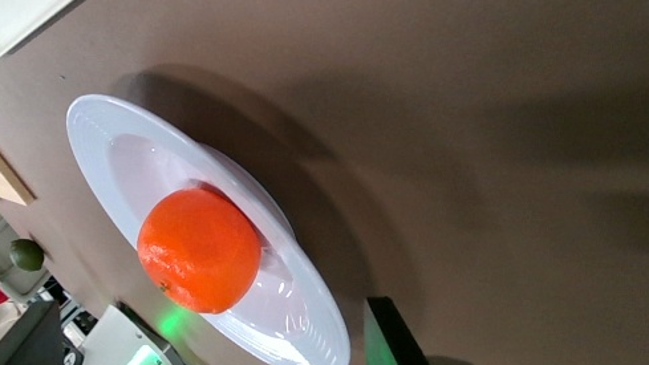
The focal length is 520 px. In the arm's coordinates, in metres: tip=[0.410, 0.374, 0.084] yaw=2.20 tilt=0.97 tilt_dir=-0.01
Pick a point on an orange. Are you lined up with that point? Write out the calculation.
Orange: pixel (199, 243)
Going straight down, the gripper lands at: (358, 147)
Offset right in the picture: about -0.060 m
Offset up in the picture: about -0.094 m
Picture right, in the arm's axes = (cos(yaw), sin(yaw)) = (cos(2.20), sin(2.20)) = (-0.589, 0.808)
Picture up, in the arm's axes = (-sin(yaw), cos(yaw)) = (-0.808, -0.589)
Move = offset right * picture right + offset up * picture up = -0.060 * (-0.589, 0.808) + (-0.094) * (-0.808, -0.589) = (0.111, 0.007) m
Target = tip + move = (0.410, 0.374) + (0.111, 0.007) = (0.521, 0.381) m
Length of the move = sqrt(0.111^2 + 0.007^2) = 0.111 m
Lined up (within 0.02 m)? 0.111 >= 0.02, so no
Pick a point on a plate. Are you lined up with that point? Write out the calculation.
Plate: pixel (134, 157)
Going straight down, the gripper lands at: (358, 147)
Offset right in the picture: about -0.137 m
Offset up in the picture: about -0.100 m
Picture right, in the arm's axes = (cos(yaw), sin(yaw)) = (cos(2.20), sin(2.20)) = (-0.589, 0.808)
Picture up, in the arm's axes = (-sin(yaw), cos(yaw)) = (-0.808, -0.589)
Move = offset right * picture right + offset up * picture up = -0.137 * (-0.589, 0.808) + (-0.100) * (-0.808, -0.589) = (0.161, -0.052) m
Target = tip + move = (0.410, 0.374) + (0.161, -0.052) = (0.571, 0.322) m
Length of the move = sqrt(0.161^2 + (-0.052)^2) = 0.169 m
Lined up (within 0.02 m)? 0.169 >= 0.02, so no
